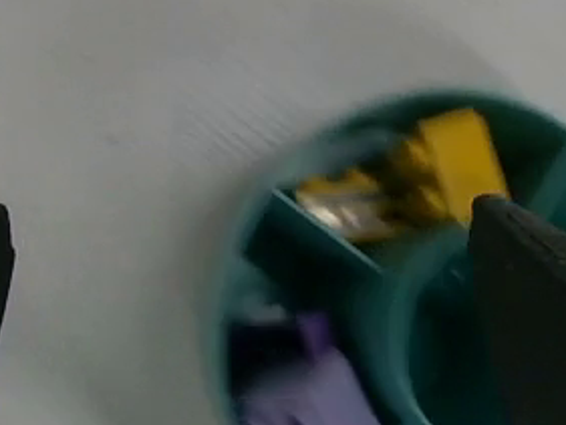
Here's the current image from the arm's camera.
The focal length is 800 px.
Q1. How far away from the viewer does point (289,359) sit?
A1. 236 mm.

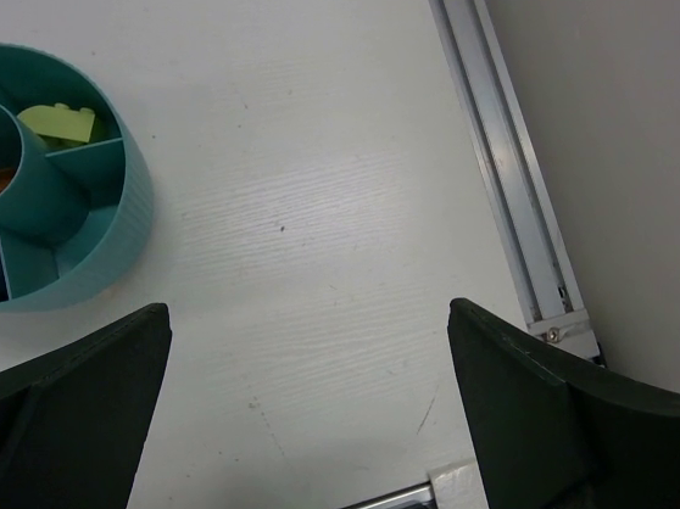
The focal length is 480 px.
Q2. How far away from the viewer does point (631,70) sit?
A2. 342 mm.

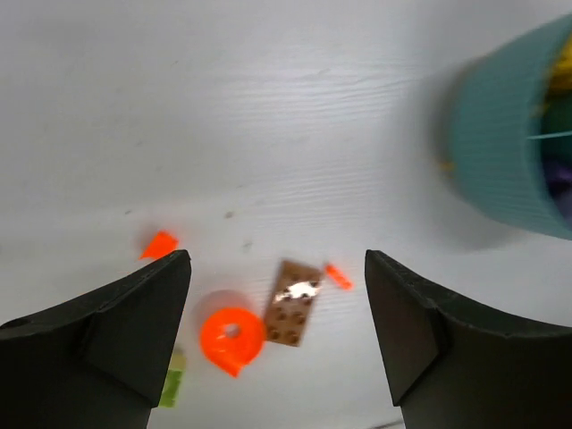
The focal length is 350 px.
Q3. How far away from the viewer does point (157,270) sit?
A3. 118 mm.

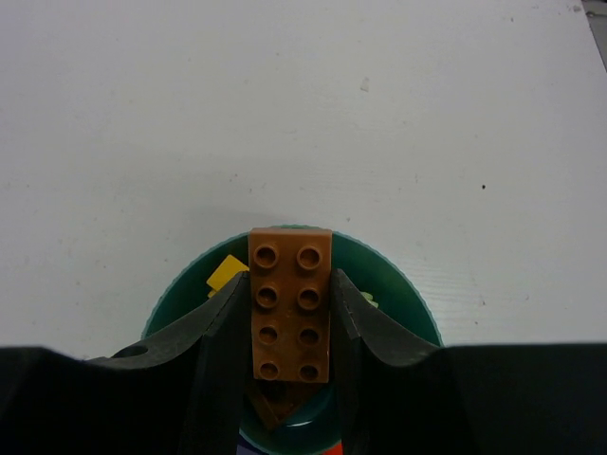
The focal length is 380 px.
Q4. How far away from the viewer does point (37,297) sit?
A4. 268 mm.

